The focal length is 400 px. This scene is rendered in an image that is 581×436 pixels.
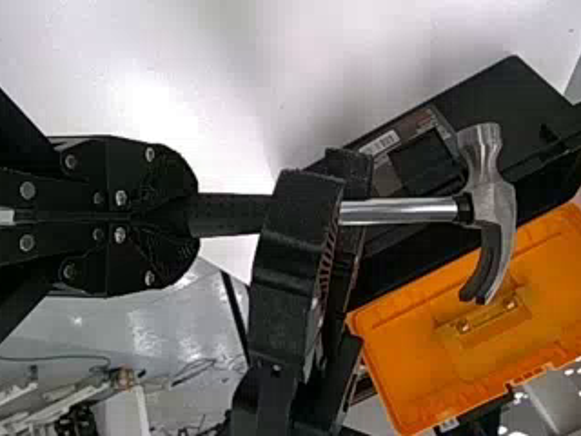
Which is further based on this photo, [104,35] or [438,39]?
[438,39]

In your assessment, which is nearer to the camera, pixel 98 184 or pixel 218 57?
pixel 98 184

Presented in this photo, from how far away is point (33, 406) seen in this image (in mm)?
3104

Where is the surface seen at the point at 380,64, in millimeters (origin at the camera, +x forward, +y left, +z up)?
(392, -92, 156)

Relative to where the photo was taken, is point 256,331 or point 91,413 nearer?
point 256,331

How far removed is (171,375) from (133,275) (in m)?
4.086

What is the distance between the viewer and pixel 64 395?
10.039 feet

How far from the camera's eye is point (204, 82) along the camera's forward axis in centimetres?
34.4

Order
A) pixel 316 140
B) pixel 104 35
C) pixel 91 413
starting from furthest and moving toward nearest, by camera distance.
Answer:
pixel 91 413 > pixel 316 140 > pixel 104 35

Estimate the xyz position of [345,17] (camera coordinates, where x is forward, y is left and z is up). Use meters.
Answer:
(0.336, -0.048, 0.174)

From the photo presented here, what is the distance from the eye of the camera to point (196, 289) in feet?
8.380

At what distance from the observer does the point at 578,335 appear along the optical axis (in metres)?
0.476

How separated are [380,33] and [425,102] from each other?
0.435 feet

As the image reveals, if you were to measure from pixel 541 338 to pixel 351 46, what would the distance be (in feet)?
1.460

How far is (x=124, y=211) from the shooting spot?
13.8 cm

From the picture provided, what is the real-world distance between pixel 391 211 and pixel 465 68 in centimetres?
31.6

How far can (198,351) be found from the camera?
3559mm

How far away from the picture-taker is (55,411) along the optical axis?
3.072 m

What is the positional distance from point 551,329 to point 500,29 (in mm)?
384

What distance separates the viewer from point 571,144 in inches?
14.44

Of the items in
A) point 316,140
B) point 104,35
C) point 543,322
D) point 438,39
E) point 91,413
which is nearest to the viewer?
point 104,35

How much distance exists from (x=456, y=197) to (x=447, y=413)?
0.391m

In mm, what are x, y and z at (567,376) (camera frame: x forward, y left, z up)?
(5586, -4179, -2406)
